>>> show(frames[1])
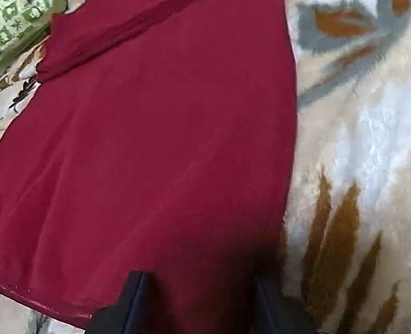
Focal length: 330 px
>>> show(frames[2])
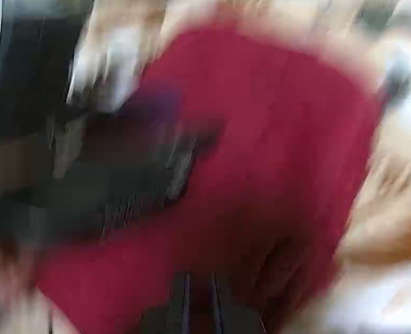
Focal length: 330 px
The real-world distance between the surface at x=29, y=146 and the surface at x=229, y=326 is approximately 8.3 cm.
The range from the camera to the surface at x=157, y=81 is 26.9 cm.
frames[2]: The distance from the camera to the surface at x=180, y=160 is 17.9 cm.
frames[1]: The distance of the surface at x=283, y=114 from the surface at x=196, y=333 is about 10.6 cm.
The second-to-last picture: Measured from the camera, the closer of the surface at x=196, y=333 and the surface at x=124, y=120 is the surface at x=196, y=333.
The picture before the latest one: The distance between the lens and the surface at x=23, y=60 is 59.9 cm.
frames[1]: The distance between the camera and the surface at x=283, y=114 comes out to 15.6 cm.
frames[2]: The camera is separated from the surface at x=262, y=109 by 22.1 cm.
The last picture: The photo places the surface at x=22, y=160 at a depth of 9.8 cm.
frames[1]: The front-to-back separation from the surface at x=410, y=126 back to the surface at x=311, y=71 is 6.1 cm.
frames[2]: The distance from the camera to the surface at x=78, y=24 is 8.8 cm.
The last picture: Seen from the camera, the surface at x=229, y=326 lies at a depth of 7.7 cm.
